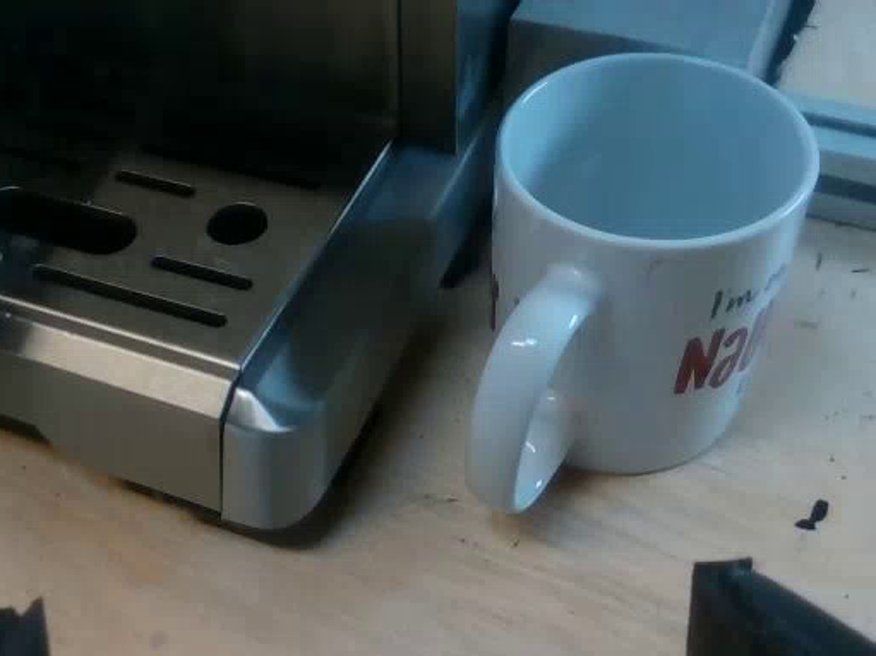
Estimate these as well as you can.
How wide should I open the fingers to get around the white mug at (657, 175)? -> roughly 7.4 cm
